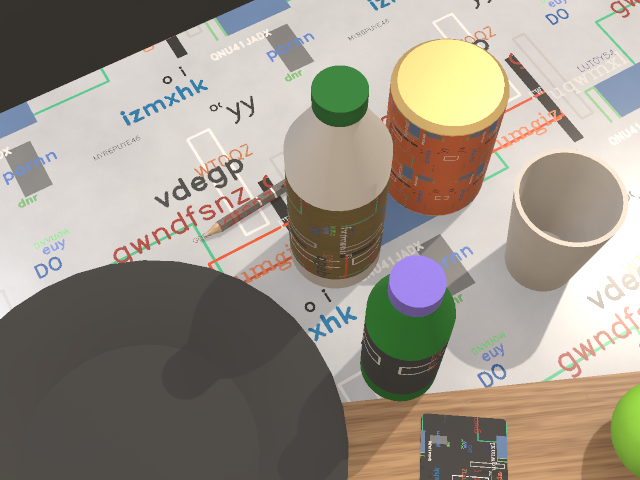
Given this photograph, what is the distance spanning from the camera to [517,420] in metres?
0.570

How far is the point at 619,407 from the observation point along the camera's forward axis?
1.762 feet

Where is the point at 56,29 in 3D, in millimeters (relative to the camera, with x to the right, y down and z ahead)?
(-226, -181, 772)

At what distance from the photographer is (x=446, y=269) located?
0.619 metres

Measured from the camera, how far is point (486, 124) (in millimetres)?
544

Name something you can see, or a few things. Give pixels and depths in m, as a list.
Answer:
- bottle [407,329]: 0.484 m
- can [443,124]: 0.541 m

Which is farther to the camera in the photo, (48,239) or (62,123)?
(62,123)

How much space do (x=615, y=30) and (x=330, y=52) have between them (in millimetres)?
227

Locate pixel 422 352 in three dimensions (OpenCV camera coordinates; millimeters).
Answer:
(57, 62, 496)

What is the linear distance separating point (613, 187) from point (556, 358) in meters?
0.119

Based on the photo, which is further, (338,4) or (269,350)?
(338,4)

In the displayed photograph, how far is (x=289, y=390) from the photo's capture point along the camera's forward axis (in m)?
0.567

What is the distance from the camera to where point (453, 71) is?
559 millimetres

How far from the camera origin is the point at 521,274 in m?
0.598

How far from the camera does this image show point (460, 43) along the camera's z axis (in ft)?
1.865

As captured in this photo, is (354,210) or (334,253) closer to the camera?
(354,210)

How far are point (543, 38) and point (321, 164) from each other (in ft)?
1.003

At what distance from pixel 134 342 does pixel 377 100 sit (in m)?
0.257
